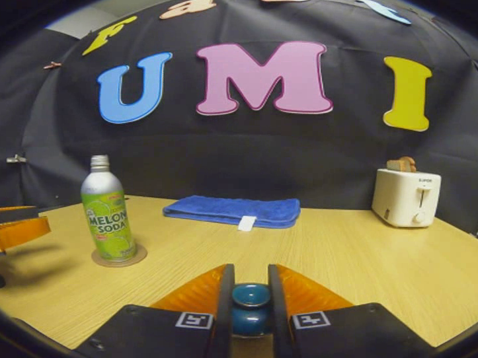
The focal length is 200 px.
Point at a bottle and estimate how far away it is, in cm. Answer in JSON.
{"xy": [109, 216], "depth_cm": 21.9}
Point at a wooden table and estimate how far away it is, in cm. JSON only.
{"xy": [355, 269], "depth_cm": 24.8}
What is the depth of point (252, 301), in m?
0.100
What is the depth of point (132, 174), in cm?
63.0
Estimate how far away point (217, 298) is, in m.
0.093
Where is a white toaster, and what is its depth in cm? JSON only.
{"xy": [406, 196], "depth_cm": 33.8}
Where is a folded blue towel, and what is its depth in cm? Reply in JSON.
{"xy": [231, 210], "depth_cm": 50.4}
